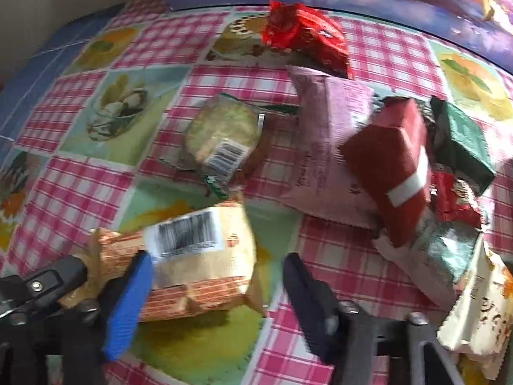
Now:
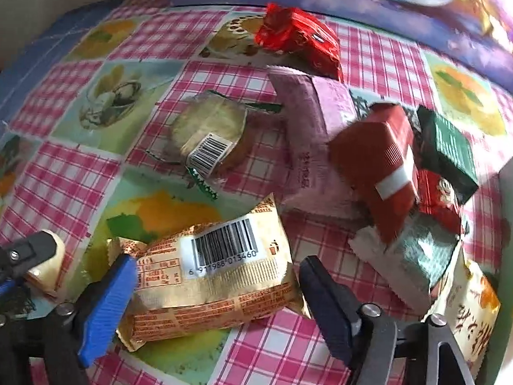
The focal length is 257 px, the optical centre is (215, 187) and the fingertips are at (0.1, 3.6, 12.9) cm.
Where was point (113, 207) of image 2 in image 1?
[130, 220]
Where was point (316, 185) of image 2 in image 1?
[336, 188]
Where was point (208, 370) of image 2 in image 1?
[236, 380]
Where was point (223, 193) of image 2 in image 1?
[241, 200]
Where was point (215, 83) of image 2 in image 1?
[223, 86]
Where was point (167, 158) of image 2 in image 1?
[182, 166]
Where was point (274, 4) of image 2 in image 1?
[277, 2]
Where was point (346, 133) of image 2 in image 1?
[358, 137]
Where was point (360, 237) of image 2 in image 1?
[383, 238]
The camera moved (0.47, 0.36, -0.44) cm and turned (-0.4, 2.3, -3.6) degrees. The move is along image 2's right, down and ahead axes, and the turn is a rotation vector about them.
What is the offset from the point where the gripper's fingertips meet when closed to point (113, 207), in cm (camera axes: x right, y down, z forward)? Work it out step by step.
Same point in image 1: (130, 220)
Lens distortion: small
Corrected for the turn = (130, 220) rotated by (0.4, -2.3, 3.6) degrees = (117, 213)
Disparity in y = 213 − 207 = 6 px, too small to triangulate
Depth by eye ≈ 17.2 cm
Right of the camera ≈ -7.2 cm
Down from the camera ≈ 1.4 cm
Offset = (right, down, depth) − fingertips = (-7.2, 1.4, 17.2) − (0.1, 3.6, 12.9) = (-7.3, -2.2, 4.3) cm
Between the fingers? no
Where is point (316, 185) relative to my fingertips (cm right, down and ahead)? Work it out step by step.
Same point in image 1: (336, 188)
Lens distortion: small
Corrected for the turn = (336, 188) rotated by (0.4, -2.3, 3.6) degrees = (323, 193)
Disparity in y = 193 − 185 = 8 px, too small to triangulate
Depth by eye ≈ 12.2 cm
Right of the camera ≈ 5.1 cm
Down from the camera ≈ -0.1 cm
Offset = (right, down, depth) − fingertips = (5.1, -0.1, 12.2) − (0.1, 3.6, 12.9) = (5.0, -3.7, -0.7) cm
Between the fingers? no
